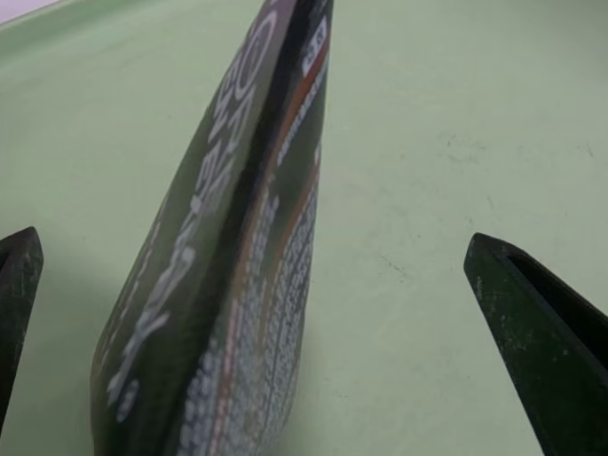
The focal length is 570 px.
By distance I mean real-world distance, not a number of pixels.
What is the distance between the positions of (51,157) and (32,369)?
72mm

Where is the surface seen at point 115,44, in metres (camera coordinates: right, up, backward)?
(-0.071, 0.069, -0.211)

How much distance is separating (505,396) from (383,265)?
0.176ft

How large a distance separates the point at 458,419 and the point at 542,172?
0.103 m

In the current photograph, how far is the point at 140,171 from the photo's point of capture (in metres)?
0.189

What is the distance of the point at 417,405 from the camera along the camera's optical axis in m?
0.174

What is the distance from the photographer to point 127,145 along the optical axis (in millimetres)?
192

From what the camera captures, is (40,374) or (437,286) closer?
(40,374)

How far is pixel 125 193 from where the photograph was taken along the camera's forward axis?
0.183 meters

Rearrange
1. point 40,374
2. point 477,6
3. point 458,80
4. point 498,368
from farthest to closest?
point 477,6, point 458,80, point 498,368, point 40,374

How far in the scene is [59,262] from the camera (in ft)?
0.547

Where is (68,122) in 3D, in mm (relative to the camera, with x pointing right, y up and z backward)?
(-82, 37, -191)

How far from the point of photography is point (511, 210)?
21.8cm

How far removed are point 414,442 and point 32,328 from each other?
116 mm

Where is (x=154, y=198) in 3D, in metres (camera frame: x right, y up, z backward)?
(-0.049, 0.010, -0.185)

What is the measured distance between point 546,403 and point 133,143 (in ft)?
0.484

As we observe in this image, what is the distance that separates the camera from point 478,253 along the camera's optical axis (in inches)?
4.90

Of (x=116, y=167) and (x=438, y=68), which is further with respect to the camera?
(x=438, y=68)

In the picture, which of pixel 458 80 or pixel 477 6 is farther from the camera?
pixel 477 6

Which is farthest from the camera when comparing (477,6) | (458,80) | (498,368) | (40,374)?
(477,6)

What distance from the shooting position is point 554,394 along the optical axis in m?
0.098

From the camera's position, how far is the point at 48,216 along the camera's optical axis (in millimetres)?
173
